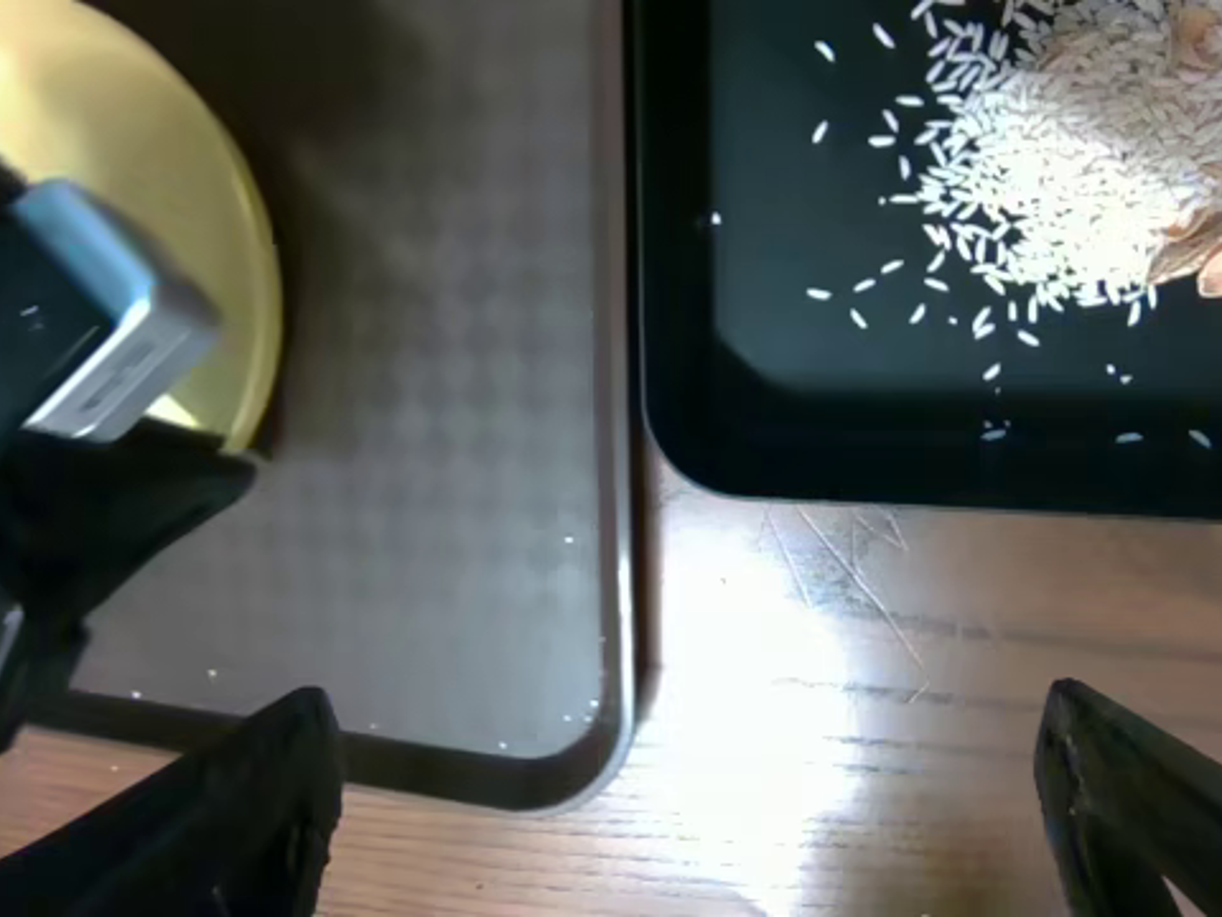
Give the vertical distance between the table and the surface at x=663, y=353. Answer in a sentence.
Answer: Its height is 1.5 centimetres.
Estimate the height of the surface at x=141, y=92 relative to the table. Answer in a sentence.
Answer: It's 0.0 centimetres up.
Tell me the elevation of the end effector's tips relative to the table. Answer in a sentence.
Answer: The drop is 15.9 centimetres.
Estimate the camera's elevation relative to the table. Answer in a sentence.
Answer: It's 24.1 centimetres up.
